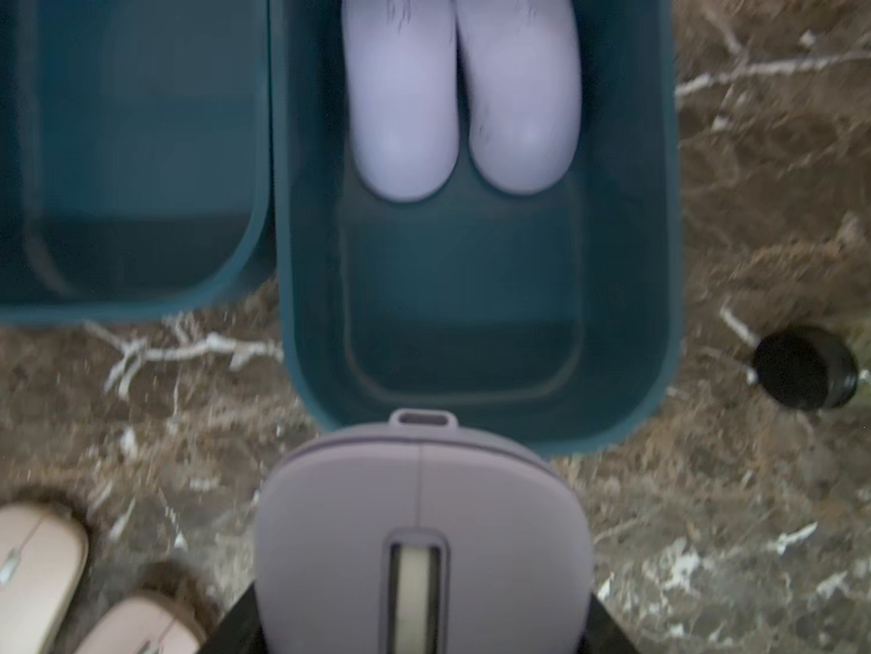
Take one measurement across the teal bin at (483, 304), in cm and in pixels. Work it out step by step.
True size ≈ 16.4 cm
Edges: (276, 226), (679, 226)
Apparent size = 679 − 276 = 403 px
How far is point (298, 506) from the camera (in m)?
0.06
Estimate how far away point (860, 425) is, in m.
0.23
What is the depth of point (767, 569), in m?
0.23
